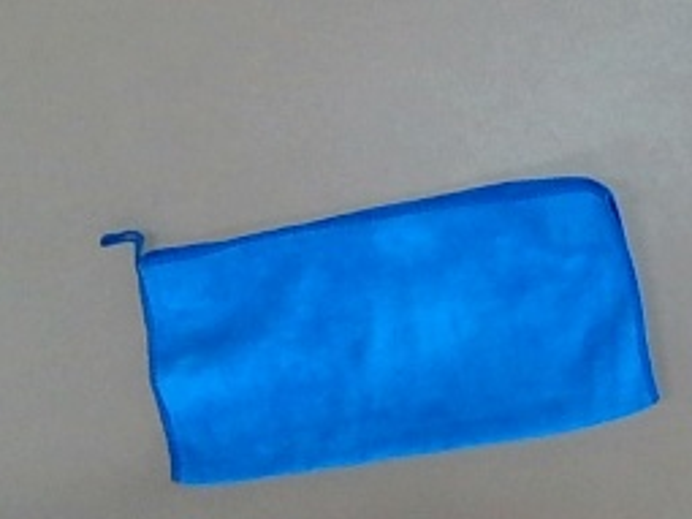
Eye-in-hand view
If I'm looking through this camera, how far away is the cloth? Answer: 630 millimeters
Set the gripper width for the cloth: how wide is it? Answer: 149 millimeters
What's the real length of the cloth, longest dimension? Answer: 298 millimeters
